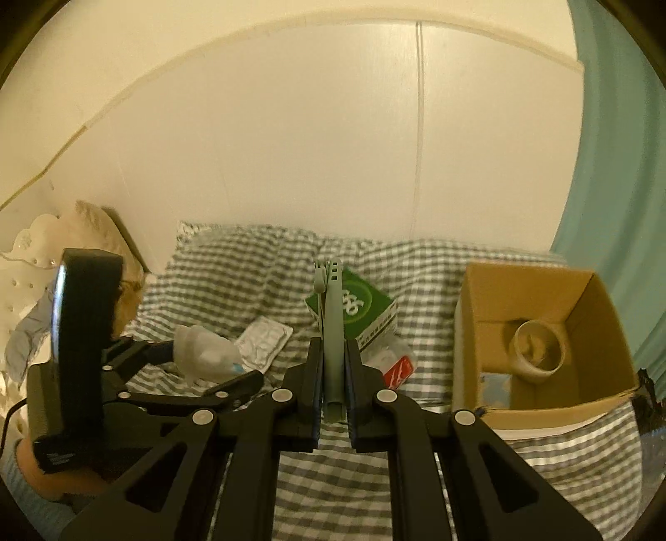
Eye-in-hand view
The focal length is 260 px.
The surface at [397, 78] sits 27.8 cm from the camera.
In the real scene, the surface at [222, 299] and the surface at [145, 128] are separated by 42.9 cm, point to point.
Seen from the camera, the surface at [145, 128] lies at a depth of 37.3 cm.
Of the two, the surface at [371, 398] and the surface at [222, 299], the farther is the surface at [222, 299].
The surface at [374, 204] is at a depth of 42.2 cm.
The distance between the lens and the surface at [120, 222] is 57.0 cm.
